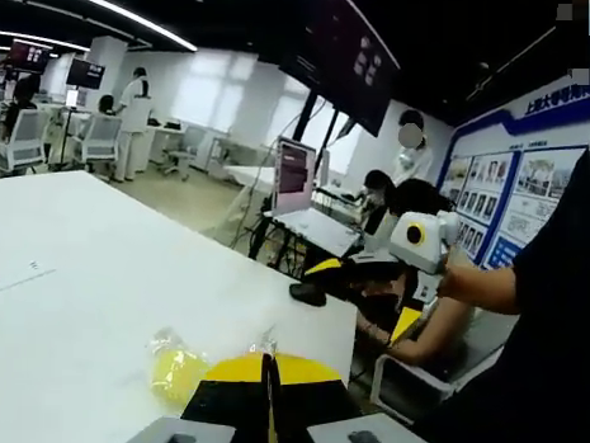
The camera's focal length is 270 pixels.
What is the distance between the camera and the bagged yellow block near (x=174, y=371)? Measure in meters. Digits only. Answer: 0.3
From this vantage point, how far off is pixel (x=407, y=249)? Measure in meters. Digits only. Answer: 0.3
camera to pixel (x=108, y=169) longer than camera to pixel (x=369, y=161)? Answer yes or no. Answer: no
